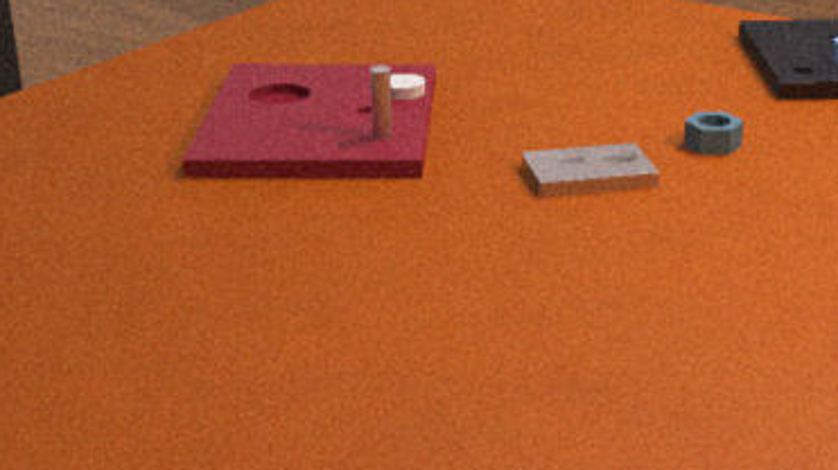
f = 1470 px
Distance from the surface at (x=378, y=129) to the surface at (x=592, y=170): 6.6 inches
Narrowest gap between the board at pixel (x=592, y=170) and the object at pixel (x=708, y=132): 1.8 inches
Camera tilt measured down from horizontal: 25 deg
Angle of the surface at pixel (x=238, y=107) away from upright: 89 deg
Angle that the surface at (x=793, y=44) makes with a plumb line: 90 deg
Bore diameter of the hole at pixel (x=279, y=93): 2.0 inches
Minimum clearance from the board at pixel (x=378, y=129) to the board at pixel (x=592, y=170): 2.9 inches
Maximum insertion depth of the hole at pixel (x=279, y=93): 0.3 inches
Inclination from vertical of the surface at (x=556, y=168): 86 deg
